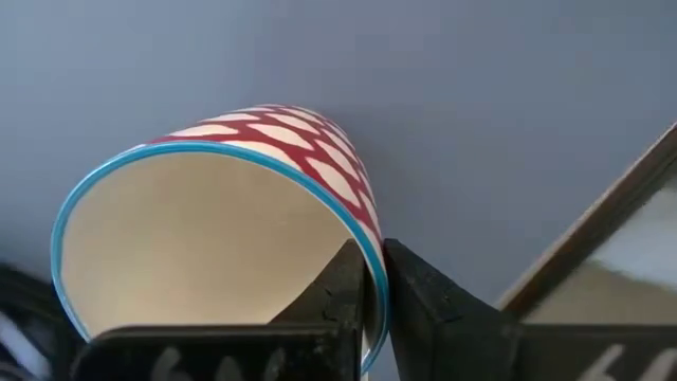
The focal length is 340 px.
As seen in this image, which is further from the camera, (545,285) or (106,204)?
(545,285)

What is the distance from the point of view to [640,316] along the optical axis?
0.231m

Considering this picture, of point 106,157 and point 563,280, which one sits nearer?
point 106,157

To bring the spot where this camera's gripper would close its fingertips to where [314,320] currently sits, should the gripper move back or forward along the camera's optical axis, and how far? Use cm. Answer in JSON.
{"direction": "back", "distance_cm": 5.0}

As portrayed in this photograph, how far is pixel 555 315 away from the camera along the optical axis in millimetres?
234

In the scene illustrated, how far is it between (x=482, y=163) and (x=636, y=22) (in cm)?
9.3

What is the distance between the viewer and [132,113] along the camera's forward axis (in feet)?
0.611

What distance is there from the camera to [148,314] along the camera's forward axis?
0.110m

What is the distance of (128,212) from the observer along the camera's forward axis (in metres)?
0.103

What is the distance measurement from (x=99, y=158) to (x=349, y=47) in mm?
156

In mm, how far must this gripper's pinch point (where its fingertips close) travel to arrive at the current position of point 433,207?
105

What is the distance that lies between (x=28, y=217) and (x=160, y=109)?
0.395ft

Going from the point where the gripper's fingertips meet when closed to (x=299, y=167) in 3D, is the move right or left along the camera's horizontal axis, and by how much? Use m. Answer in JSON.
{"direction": "left", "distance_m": 0.020}

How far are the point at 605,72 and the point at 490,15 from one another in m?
0.067

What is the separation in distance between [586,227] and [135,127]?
0.881 ft

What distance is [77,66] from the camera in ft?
0.580

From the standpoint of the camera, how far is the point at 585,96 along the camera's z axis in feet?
0.576

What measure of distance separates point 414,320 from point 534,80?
0.158 metres

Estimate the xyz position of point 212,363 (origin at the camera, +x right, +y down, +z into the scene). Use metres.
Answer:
(-0.014, 0.018, 0.036)

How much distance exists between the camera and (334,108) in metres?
0.182

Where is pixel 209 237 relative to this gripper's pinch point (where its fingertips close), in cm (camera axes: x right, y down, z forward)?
(-5.9, -0.3, 1.9)

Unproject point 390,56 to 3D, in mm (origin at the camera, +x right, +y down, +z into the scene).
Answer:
(25, -69, 171)

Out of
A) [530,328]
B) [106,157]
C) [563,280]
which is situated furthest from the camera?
[563,280]

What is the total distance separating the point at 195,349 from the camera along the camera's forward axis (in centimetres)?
3.5

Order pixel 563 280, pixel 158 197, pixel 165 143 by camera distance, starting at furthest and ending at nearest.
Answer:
pixel 563 280 > pixel 158 197 > pixel 165 143

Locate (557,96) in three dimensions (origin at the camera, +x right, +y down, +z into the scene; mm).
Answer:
(112, -50, 176)
